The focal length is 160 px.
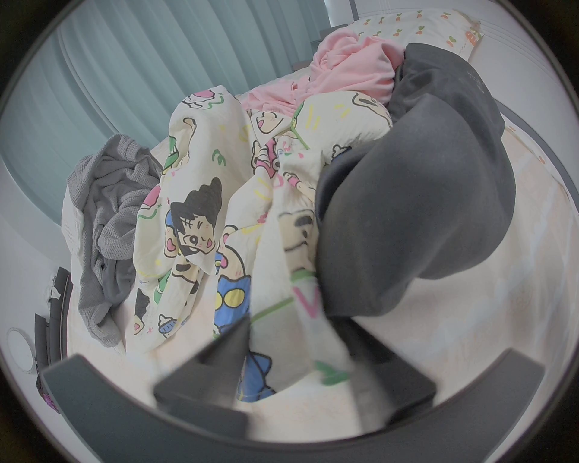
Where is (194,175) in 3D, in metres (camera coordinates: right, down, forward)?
(-0.063, -0.037, 0.090)

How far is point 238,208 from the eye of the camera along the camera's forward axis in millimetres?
102

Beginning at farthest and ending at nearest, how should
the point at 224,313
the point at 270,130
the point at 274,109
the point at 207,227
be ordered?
1. the point at 274,109
2. the point at 270,130
3. the point at 207,227
4. the point at 224,313

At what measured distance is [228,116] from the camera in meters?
0.109

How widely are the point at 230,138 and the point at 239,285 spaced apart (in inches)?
4.42

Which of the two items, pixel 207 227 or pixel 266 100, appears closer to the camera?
pixel 207 227

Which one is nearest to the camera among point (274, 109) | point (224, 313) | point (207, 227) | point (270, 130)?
point (224, 313)

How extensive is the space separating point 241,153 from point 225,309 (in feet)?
0.396

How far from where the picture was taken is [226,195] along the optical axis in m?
0.116

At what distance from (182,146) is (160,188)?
5.1 cm

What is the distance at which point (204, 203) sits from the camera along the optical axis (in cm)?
9.9

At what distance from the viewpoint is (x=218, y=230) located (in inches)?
4.58

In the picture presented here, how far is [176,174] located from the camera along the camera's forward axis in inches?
3.64

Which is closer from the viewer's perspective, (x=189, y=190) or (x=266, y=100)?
(x=189, y=190)

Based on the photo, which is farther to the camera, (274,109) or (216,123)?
(274,109)

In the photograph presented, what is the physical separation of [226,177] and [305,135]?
0.223 ft

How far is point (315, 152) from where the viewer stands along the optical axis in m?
0.099

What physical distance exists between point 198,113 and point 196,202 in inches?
3.05

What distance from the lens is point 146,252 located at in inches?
4.16

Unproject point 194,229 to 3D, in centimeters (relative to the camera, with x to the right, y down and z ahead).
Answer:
(-6.6, -0.1, 9.8)

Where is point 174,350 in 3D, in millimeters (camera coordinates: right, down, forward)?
(-99, 102, 95)

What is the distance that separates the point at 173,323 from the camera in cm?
9.9

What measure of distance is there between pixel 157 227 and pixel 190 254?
5.6 cm
